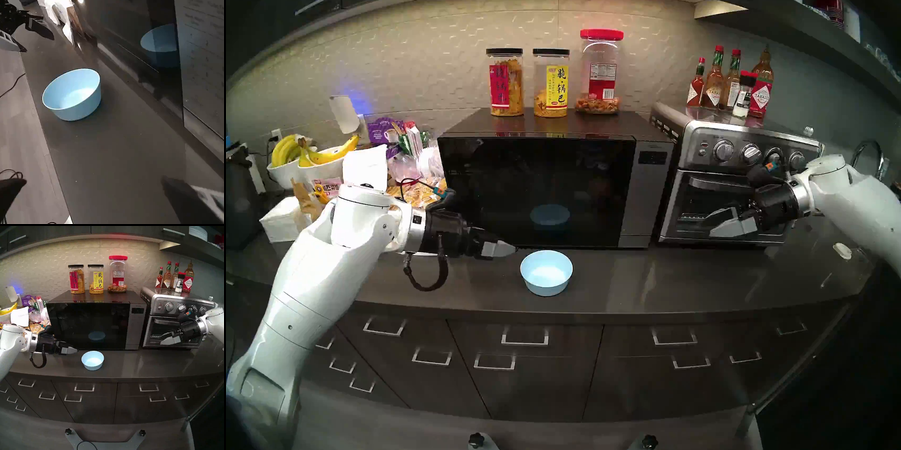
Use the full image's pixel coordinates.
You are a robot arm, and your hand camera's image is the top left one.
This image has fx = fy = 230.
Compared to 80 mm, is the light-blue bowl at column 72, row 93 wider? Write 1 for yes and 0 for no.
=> 1
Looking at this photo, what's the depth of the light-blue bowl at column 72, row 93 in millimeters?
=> 493 mm
